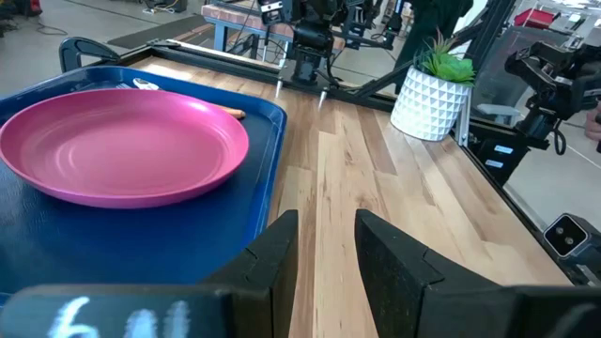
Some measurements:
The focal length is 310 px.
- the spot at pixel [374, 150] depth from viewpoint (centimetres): 56
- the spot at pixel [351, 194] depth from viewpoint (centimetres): 42
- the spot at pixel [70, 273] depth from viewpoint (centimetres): 24
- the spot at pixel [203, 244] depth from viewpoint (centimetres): 29
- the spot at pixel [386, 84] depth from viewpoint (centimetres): 73
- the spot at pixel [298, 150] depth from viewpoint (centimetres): 49
